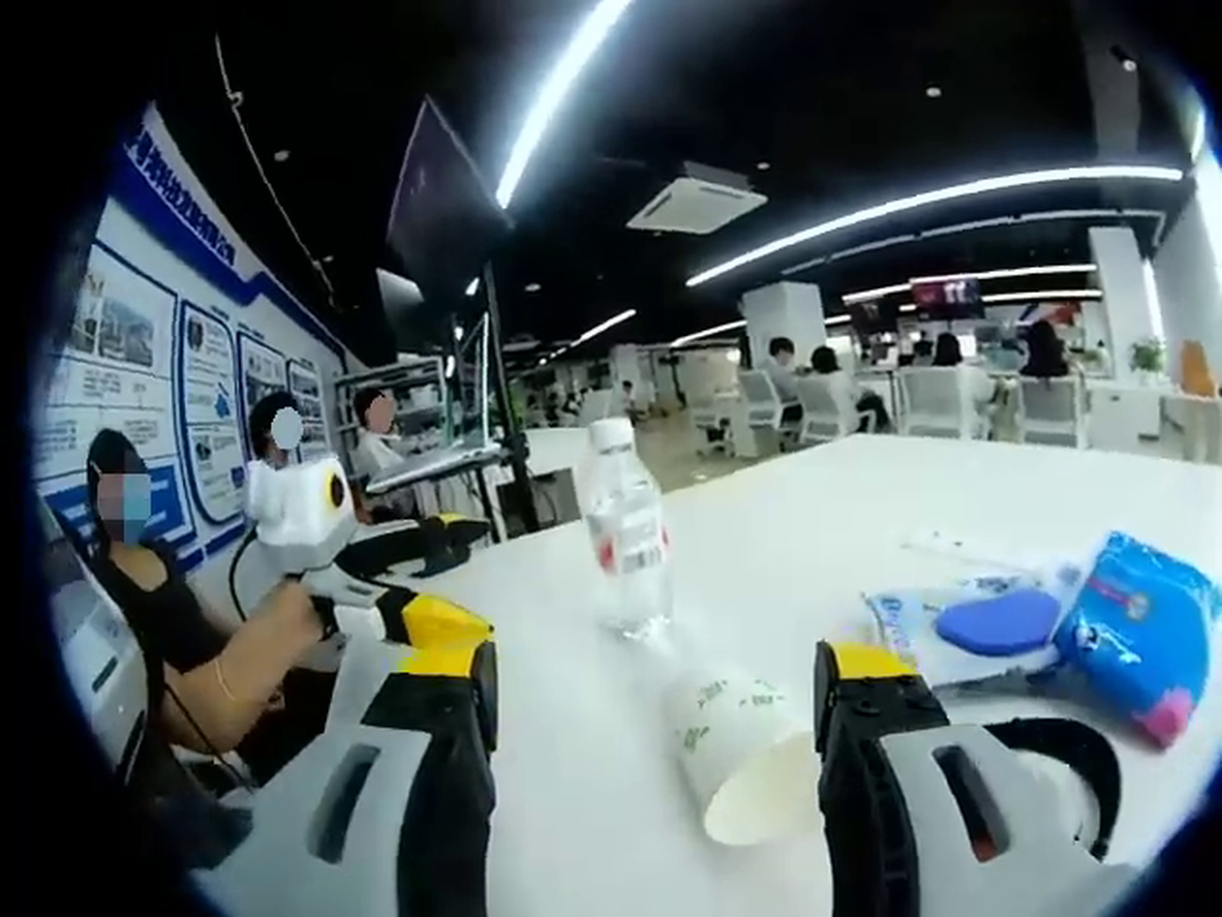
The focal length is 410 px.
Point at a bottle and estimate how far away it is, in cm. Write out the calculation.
Pixel: (621, 497)
Opposite edges: (591, 535), (662, 521)
Size in pixels = √((662 - 591)² + (535 - 521)²) = 72 px
Real size ≈ 5.4 cm
Depth = focal length · real size / size in pixels = 410 · 5.4 / 72 = 30.8 cm
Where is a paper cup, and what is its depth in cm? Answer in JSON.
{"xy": [745, 746], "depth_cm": 12.4}
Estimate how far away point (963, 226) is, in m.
3.226
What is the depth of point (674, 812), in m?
0.148
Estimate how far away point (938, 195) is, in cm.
253.4
